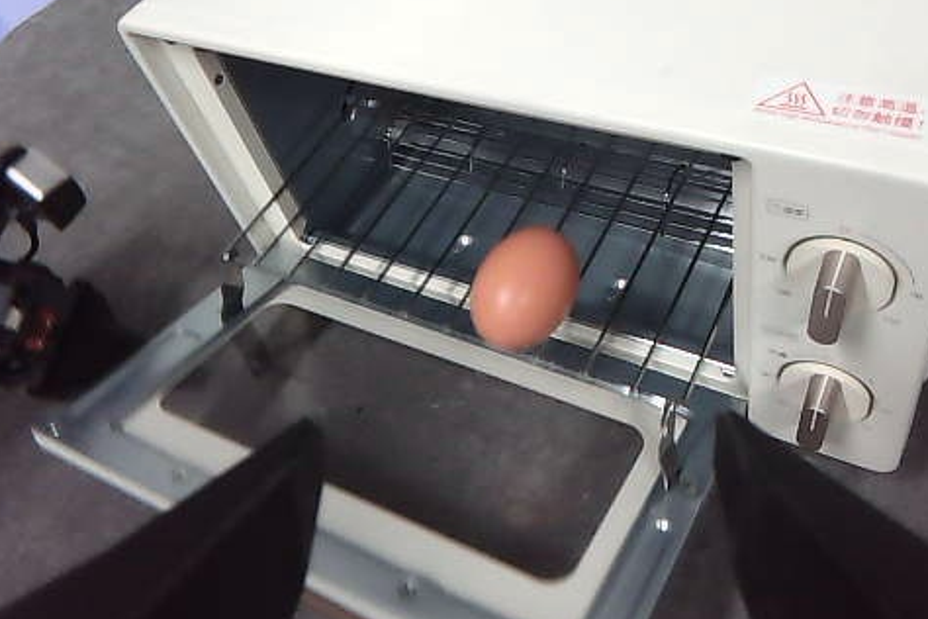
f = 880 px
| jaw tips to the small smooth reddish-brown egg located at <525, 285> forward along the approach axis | 0.241 m |
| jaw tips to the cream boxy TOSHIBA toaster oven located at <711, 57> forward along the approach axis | 0.207 m |
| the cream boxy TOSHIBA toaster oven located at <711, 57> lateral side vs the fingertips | Right |
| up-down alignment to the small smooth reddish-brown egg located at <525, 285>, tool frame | Down: 0.086 m |
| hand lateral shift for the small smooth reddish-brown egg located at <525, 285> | Right: 0.003 m |
